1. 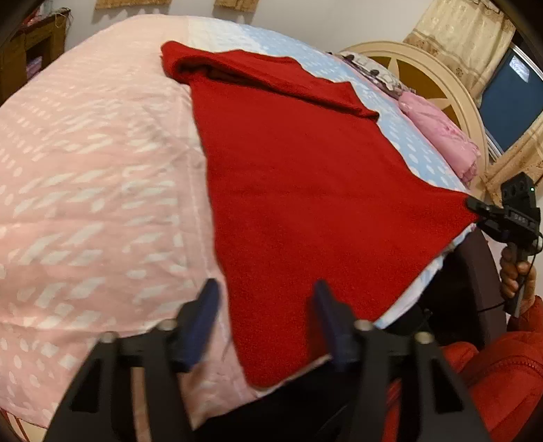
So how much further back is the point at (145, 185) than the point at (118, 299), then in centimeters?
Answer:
3.9cm.
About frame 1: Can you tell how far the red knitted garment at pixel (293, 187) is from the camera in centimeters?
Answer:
17.5cm.
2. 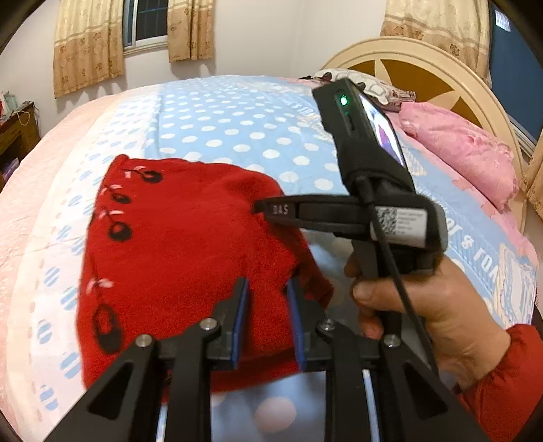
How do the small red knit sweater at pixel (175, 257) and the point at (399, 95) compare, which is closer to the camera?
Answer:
The nearer one is the small red knit sweater at pixel (175, 257).
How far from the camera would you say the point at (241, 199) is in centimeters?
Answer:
The camera is 19.2cm from the point at (241, 199).
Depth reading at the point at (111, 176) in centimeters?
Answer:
I'd estimate 20.5cm.
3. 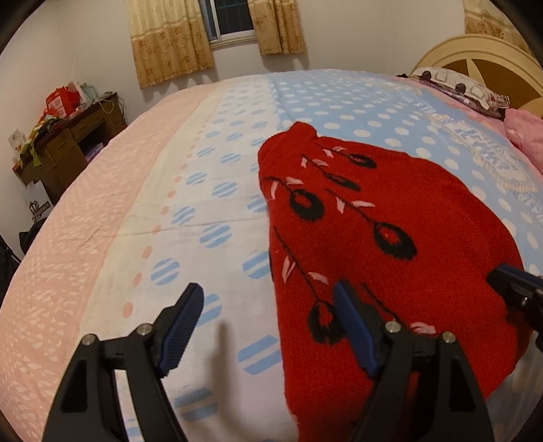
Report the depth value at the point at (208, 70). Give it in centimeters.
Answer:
Depth: 164.4cm.
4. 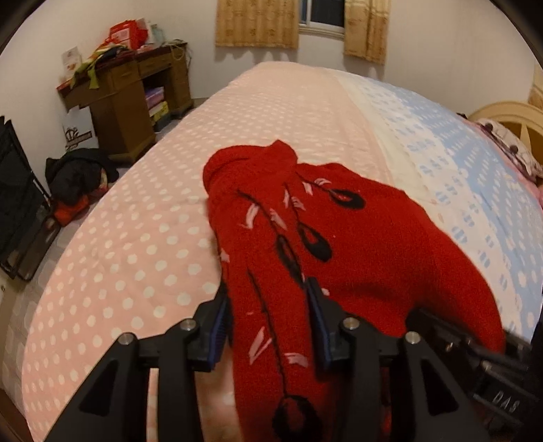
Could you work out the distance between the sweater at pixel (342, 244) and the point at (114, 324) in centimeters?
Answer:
That's roughly 17.3cm.
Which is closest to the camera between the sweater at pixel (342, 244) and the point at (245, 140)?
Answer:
That's the sweater at pixel (342, 244).
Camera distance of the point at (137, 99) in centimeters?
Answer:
111.9cm or so.
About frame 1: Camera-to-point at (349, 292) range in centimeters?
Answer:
13.4cm.
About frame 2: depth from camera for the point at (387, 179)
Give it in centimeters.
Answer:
Around 9.6cm.
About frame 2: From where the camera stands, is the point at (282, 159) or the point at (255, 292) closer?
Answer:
the point at (255, 292)
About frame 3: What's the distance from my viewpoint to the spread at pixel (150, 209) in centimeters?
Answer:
Roughly 24.2cm from the viewpoint.
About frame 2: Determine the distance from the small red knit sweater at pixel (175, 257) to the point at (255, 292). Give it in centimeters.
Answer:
I get 5.7cm.
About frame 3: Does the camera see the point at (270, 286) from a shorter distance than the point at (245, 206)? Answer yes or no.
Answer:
yes
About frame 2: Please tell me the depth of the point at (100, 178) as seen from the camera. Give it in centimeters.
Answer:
28.2cm or so.
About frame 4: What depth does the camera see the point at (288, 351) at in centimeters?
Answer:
Depth: 7.4cm.
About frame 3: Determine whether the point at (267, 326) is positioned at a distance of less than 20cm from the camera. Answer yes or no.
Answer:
yes
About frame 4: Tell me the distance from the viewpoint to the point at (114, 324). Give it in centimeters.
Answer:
That's 11.1cm.
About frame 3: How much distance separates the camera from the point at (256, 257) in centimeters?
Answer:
Depth: 17.7cm.
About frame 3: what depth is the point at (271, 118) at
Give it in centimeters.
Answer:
Approximately 39.1cm.
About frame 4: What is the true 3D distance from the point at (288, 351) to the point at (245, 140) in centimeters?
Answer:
About 27.4cm, straight-line.
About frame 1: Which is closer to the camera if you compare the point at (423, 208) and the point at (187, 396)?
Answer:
The point at (187, 396).
